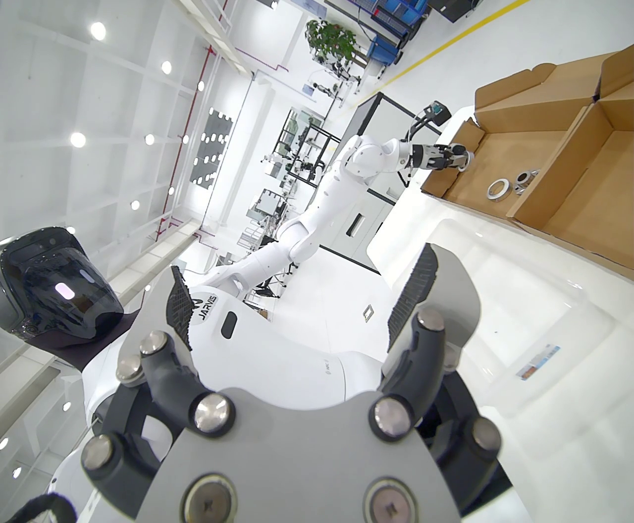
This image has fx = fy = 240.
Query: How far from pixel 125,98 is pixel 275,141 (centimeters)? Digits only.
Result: 291.2
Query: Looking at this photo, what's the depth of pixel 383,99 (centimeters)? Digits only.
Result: 98.1
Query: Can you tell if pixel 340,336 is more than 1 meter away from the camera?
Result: Yes.
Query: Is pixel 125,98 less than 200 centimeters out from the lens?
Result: No.
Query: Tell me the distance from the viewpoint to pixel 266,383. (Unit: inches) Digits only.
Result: 15.6
